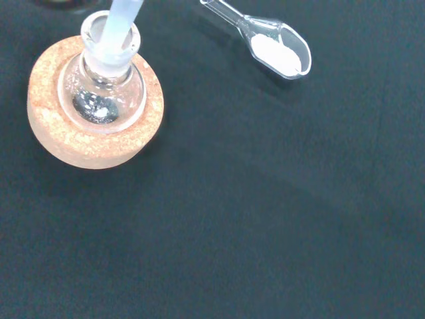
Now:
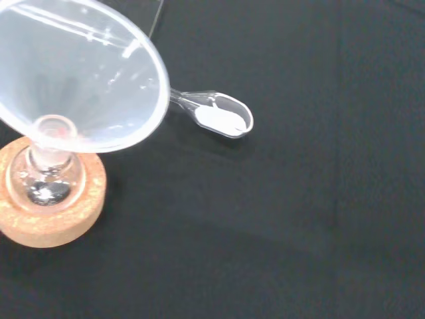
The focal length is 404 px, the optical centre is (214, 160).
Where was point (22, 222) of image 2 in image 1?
[75, 140]
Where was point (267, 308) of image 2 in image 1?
[300, 261]
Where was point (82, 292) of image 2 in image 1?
[124, 222]
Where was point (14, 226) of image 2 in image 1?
[66, 143]
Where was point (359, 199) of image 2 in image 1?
[394, 164]
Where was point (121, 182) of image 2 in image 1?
[170, 108]
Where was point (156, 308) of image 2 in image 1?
[196, 248]
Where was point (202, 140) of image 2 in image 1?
[254, 75]
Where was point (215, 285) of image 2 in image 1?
[254, 232]
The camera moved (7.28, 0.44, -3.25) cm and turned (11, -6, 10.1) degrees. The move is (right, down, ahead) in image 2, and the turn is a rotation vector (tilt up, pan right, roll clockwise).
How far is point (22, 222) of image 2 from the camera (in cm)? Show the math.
Same point in image 1: (75, 140)
Lens distortion: small
Without the rotation = (75, 140) rotated by (-11, 6, -10.1) degrees = (125, 238)
Parallax in x = 125 - 22 = 103 px
Pixels from centre = 125 - 214 = -89 px
Depth = (focal length × move right - pixels from centre × move ahead) / parallax = (404 × 7.28 - (-89) × (-3.25)) / 103 = (2941.12 - 289.25) / 103 = 2651.87 / 103 = 25.7 cm
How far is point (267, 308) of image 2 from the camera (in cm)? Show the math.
Same point in image 1: (300, 261)
Lens distortion: small
Without the rotation = (300, 261) rotated by (-11, 6, -10.1) degrees = (378, 330)
Parallax in x = 378 - 267 = 111 px
Pixels from centre = 378 - 214 = 164 px
Depth = (focal length × move right - pixels from centre × move ahead) / parallax = (404 × 7.28 - 164 × (-3.25)) / 111 = (2941.12 - (-533)) / 111 = 3474.12 / 111 = 31.3 cm
